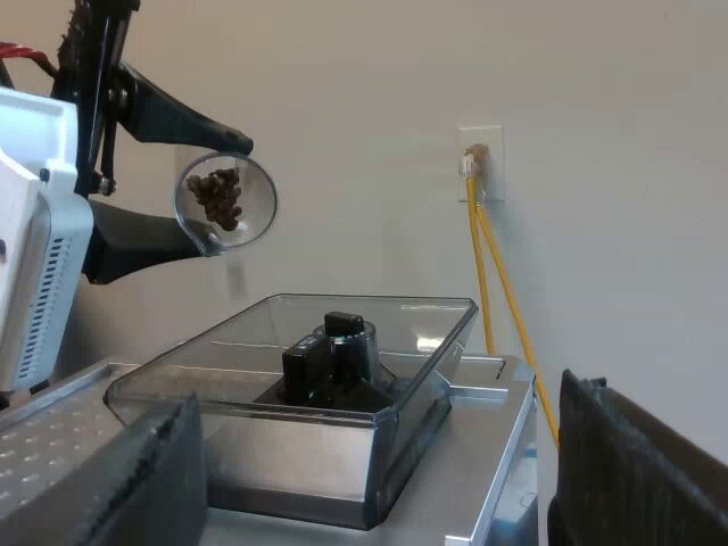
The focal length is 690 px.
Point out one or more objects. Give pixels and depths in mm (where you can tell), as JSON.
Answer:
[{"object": "coffee machine", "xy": [489, 455], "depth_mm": 342}, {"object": "black knob", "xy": [341, 341], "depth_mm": 378}, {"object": "wall socket", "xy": [479, 159], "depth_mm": 1111}, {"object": "clear bean hopper", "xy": [423, 375]}]

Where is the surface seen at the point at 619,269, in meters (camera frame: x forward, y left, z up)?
(1.093, -0.384, 0.026)

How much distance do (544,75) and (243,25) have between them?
1.693 ft

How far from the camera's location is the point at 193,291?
1.400m

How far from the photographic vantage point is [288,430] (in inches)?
11.31

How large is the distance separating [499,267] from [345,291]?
0.298 metres

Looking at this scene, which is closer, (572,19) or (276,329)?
(276,329)

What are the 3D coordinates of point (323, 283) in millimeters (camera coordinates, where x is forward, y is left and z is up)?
(1287, 94, 3)

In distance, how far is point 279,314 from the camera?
43.6 cm

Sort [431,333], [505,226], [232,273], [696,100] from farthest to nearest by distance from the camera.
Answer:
[232,273] > [505,226] > [696,100] > [431,333]

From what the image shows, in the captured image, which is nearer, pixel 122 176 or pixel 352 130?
pixel 352 130

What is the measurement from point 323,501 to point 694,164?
3.030ft

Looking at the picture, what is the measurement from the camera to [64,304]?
0.905 feet

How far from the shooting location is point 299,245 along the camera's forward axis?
4.214ft

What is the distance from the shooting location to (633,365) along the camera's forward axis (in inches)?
44.15

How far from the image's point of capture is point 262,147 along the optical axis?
4.124ft

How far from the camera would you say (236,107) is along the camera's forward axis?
1.253 metres

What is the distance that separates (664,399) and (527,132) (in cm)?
47.9
